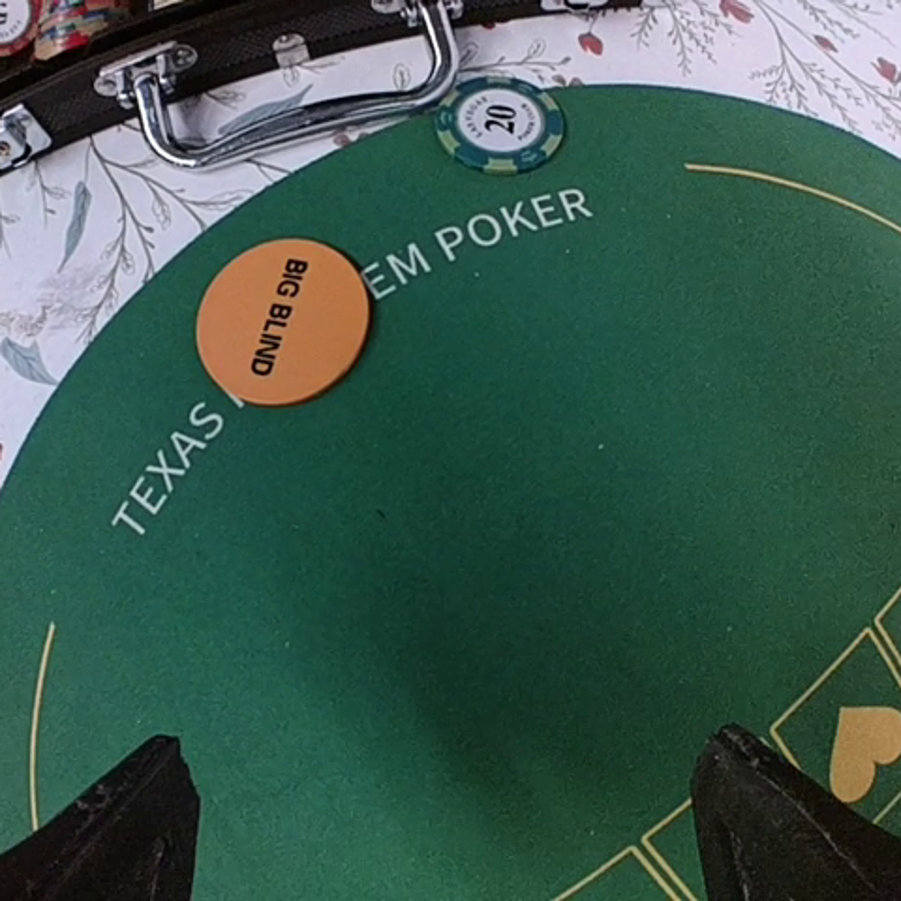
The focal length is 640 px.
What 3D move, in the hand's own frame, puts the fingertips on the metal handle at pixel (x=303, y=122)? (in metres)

The fingertips will meet the metal handle at pixel (x=303, y=122) after a gripper-frame move of 0.043 metres to the left, 0.102 metres up and 0.145 metres forward.

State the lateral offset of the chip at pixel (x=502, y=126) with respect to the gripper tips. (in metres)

0.019 metres to the right, roughly.

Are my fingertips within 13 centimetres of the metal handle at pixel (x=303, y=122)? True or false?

False.

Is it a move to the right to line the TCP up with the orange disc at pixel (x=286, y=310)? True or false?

False.

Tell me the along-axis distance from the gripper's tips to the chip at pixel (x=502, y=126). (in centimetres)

14.1 centimetres more.

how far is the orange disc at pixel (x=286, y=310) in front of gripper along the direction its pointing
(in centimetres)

The orange disc at pixel (x=286, y=310) is 10.6 centimetres ahead.

